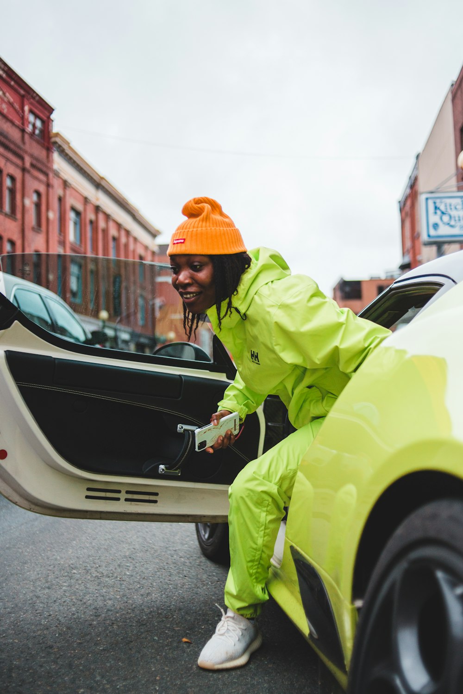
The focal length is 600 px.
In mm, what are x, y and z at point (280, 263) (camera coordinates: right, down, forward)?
(194, -329, 2391)

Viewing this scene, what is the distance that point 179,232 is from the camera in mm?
2326

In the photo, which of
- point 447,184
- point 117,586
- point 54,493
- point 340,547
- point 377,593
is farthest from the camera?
point 447,184

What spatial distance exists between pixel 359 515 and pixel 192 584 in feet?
6.85

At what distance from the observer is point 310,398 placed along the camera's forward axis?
230 cm

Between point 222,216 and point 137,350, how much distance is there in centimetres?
102

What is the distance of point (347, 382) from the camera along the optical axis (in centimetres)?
218

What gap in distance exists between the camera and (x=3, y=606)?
2.80 m

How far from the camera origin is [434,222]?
13.1 m

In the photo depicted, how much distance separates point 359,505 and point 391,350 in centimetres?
39

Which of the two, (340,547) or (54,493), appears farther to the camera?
(54,493)

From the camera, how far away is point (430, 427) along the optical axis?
3.82ft

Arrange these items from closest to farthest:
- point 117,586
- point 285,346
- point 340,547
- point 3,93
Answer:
point 340,547 → point 285,346 → point 117,586 → point 3,93

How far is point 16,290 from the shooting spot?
3092 millimetres

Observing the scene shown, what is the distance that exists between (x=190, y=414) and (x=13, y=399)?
0.81 meters

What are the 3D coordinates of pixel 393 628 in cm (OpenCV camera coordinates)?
(31, 54, 117)

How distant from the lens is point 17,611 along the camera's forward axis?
2.74 m

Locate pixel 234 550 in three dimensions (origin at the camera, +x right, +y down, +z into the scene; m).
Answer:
(0.01, 0.74, 2.21)

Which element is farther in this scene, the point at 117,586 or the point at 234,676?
the point at 117,586

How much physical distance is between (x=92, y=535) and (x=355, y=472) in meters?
3.17

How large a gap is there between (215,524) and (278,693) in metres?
1.42

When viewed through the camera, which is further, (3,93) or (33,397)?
(3,93)

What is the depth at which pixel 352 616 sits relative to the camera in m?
1.41
